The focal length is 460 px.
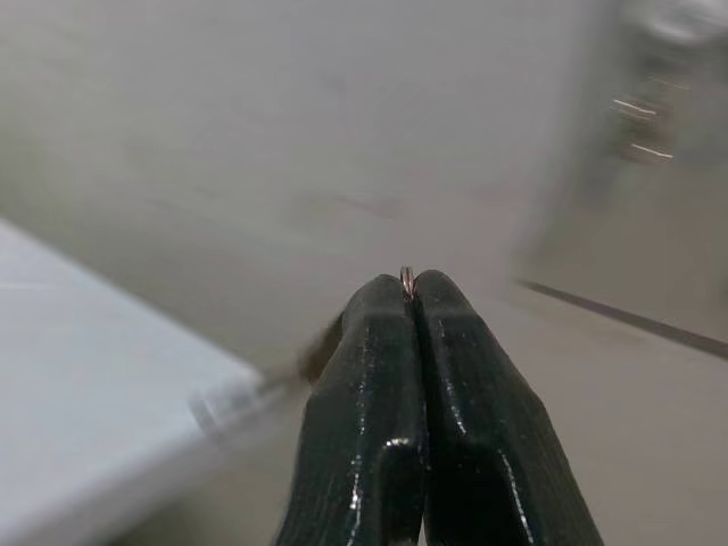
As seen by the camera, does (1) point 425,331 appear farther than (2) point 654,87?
No

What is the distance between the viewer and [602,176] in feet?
1.076

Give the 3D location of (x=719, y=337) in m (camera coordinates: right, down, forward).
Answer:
(0.237, 0.046, 0.304)

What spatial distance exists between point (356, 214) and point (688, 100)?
281 millimetres

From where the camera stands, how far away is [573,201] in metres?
0.343

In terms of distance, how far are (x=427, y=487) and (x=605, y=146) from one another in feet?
1.081

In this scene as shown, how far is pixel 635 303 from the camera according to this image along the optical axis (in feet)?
1.081

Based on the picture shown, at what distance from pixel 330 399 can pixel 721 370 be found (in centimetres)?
35.1

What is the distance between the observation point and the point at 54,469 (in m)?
0.285

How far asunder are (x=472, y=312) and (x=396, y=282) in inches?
0.78

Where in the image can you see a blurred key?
(243, 397)

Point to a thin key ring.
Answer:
[407,281]

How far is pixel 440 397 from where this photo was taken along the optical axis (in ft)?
0.205

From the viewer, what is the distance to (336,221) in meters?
0.479

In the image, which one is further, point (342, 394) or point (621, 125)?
point (621, 125)

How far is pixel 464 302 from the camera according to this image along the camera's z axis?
3.26 inches

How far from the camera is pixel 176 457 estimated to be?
34.3cm

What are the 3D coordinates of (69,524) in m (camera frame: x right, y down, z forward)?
(-0.189, 0.165, 0.292)

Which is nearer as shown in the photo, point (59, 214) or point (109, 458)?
point (109, 458)
